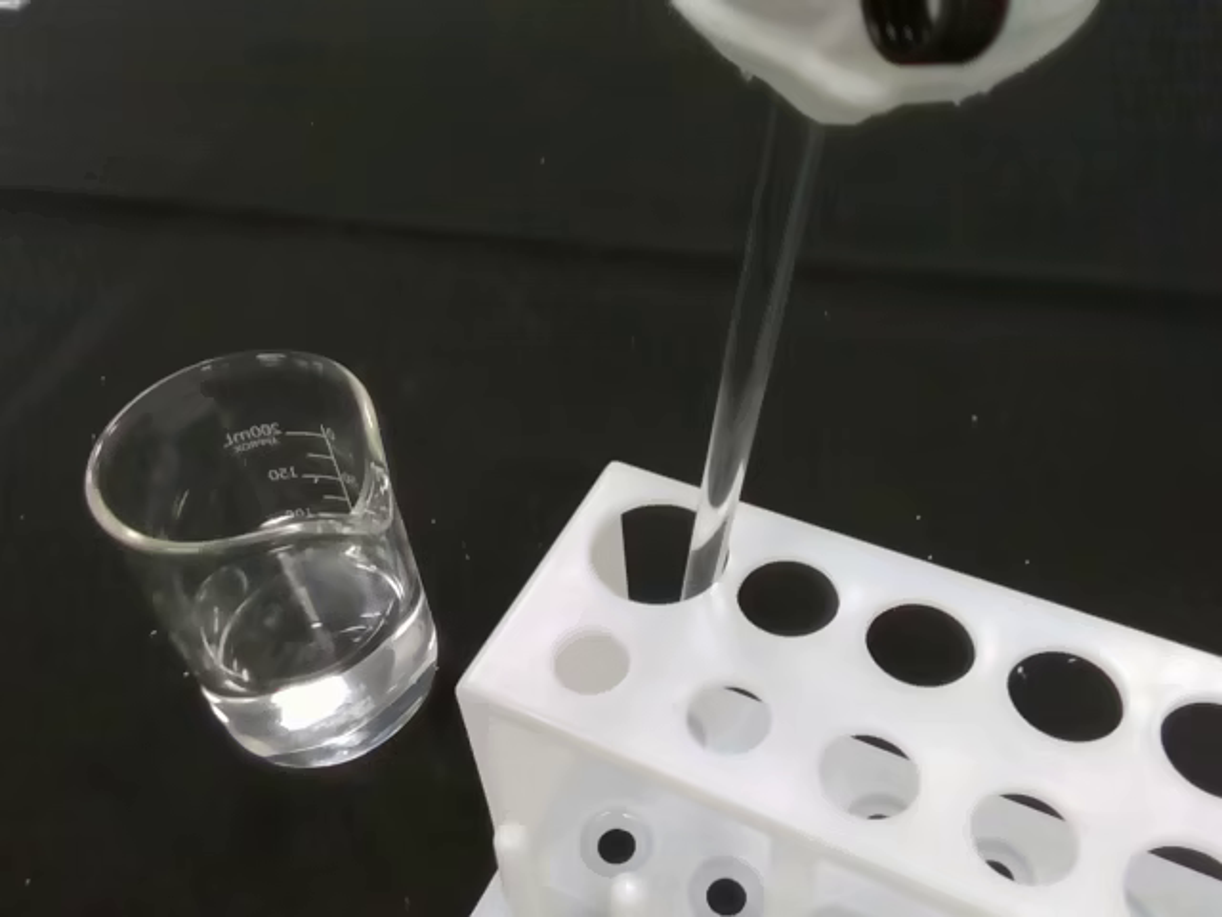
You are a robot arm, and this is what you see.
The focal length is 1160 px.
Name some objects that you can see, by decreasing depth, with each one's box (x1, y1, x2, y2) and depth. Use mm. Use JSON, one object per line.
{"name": "glass beaker", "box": [86, 352, 435, 766], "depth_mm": 334}
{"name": "white test tube rack", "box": [458, 464, 1222, 917], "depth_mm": 223}

